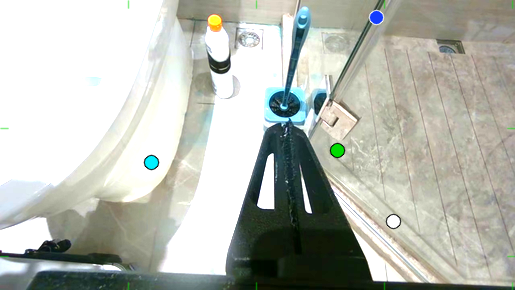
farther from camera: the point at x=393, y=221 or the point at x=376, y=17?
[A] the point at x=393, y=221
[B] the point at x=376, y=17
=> [A]
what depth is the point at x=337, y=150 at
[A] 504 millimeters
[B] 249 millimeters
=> [A]
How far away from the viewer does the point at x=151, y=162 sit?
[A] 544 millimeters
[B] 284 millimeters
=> [A]
